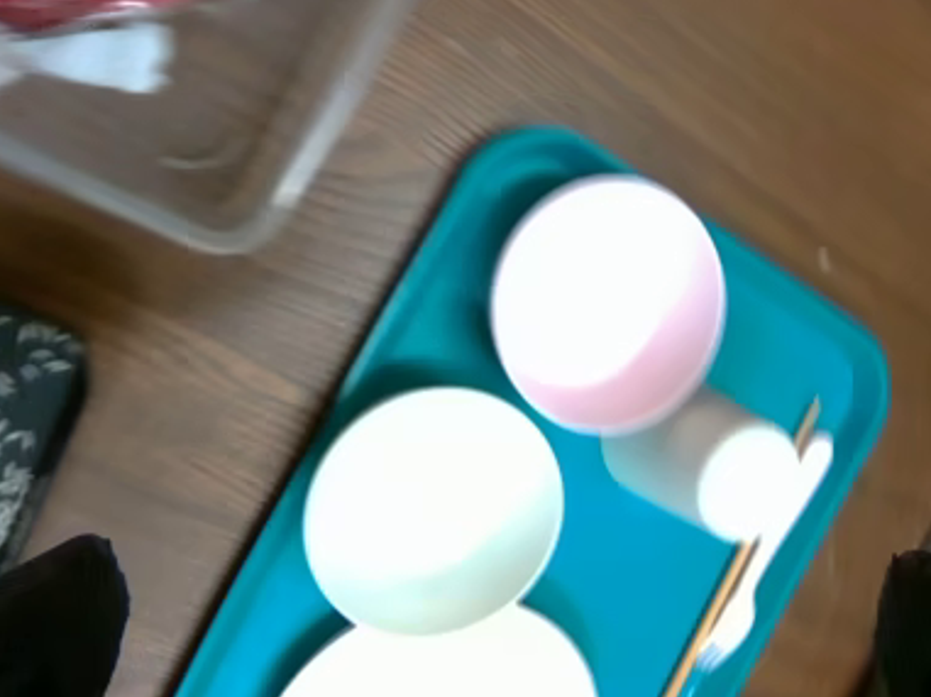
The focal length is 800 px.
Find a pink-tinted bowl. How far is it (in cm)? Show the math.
Position in the image: (607, 294)
Edges: (608, 177), (608, 434)
Apparent size = 434 - 177 = 257 px
Actual size: about 12.3 cm
Distance = focal length * actual size / apparent size = 800 * 12.3 / 257 = 38.3 cm
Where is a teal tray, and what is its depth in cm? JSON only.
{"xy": [634, 573], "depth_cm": 45.5}
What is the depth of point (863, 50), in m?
0.462
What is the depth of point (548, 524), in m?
0.381
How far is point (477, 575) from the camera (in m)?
0.390
